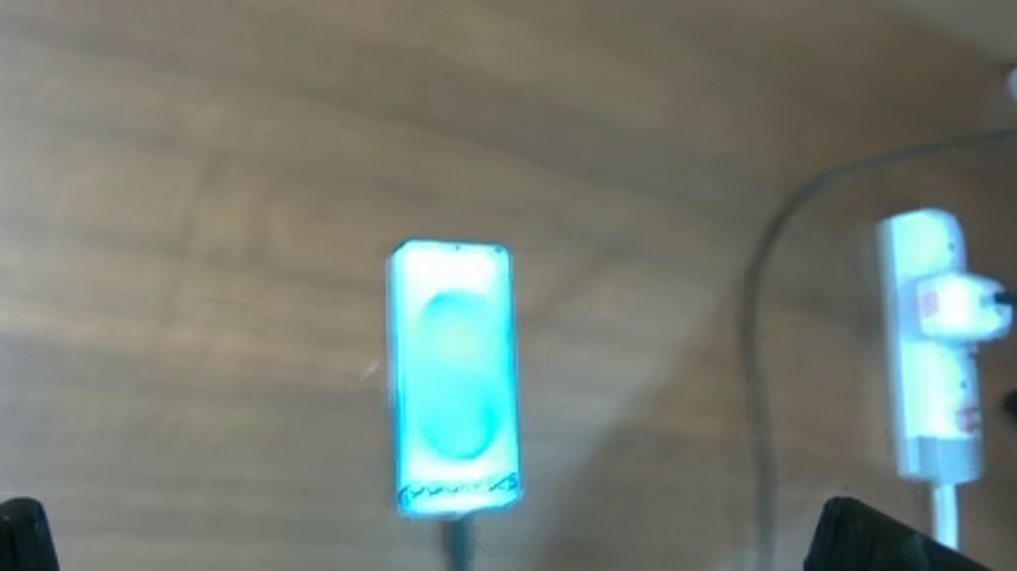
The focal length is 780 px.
<question>Exceeds 4.5 cm in width: the phone?</question>
<answer>yes</answer>
<question>The phone, length end to end?</question>
<answer>14.6 cm</answer>
<question>Can you tell how far the phone is from the camera?</question>
<answer>42.7 cm</answer>
